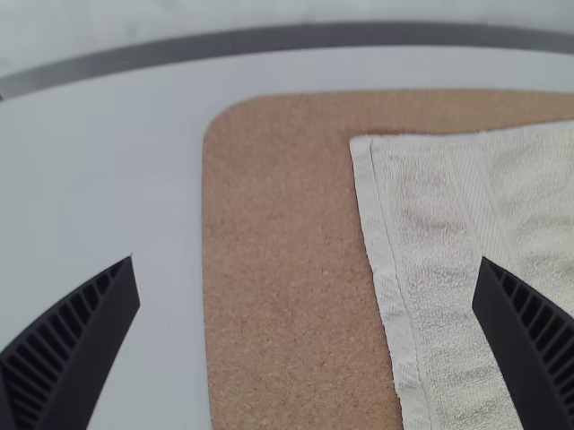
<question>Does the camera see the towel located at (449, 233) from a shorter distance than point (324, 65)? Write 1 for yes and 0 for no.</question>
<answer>1</answer>
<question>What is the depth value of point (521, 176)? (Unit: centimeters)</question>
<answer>Roughly 29.2 cm from the viewpoint.</answer>
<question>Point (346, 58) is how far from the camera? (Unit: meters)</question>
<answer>Approximately 0.338 m.</answer>
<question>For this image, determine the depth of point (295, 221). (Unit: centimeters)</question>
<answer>27.7 cm from the camera.</answer>
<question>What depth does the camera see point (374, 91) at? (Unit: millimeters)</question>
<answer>Somewhere near 322 mm.</answer>
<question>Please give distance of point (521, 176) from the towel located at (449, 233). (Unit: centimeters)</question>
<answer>~7.0 cm</answer>
